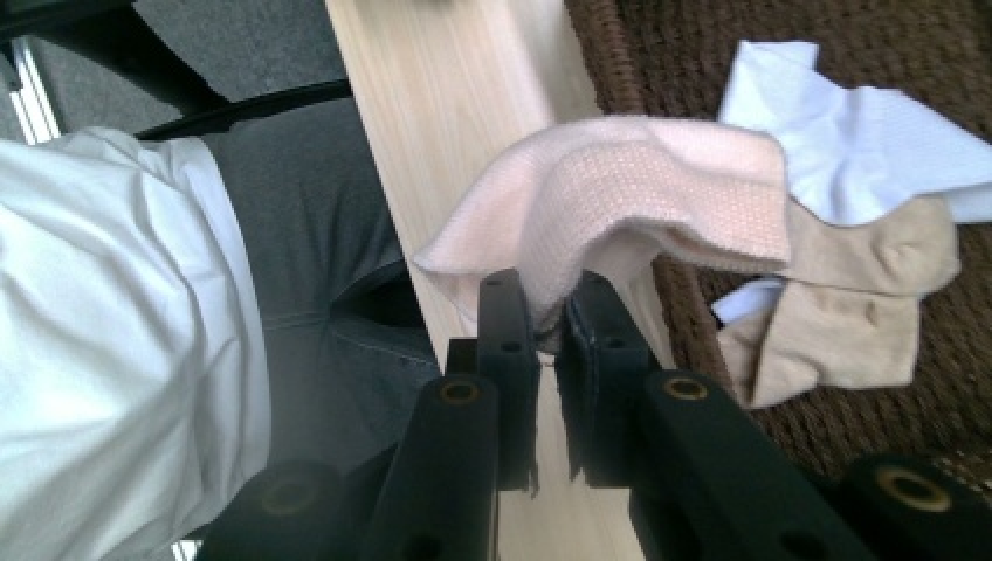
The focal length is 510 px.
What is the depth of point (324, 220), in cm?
46.5
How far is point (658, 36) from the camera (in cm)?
34.0
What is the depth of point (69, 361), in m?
0.338
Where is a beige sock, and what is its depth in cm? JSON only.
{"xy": [843, 316], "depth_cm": 31.5}
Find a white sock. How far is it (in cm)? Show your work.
Position in the image: (855, 129)
Endpoints: (819, 217), (888, 89)
Apparent span = √((888 − 819)² + (217 − 89)²) = 145 px
Physical span ≈ 8.6 cm
Depth = focal length × physical span ÷ apparent span = 510 × 8.6 ÷ 145 = 30.2 cm
